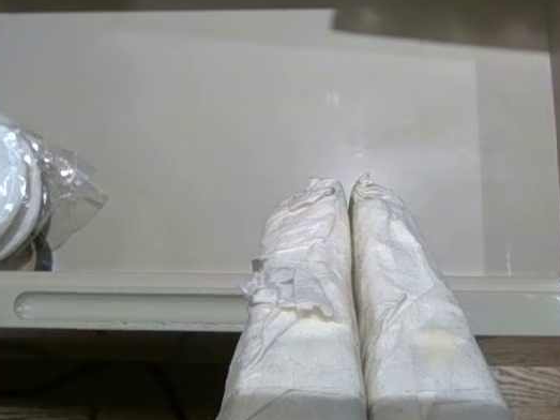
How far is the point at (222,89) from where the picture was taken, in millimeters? approximately 535 millimeters
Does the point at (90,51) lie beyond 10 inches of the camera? yes
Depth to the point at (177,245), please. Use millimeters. approximately 502 millimeters
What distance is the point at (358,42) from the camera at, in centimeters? approximately 54.0 centimeters
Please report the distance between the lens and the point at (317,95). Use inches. approximately 20.9 inches
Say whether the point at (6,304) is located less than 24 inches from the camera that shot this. yes
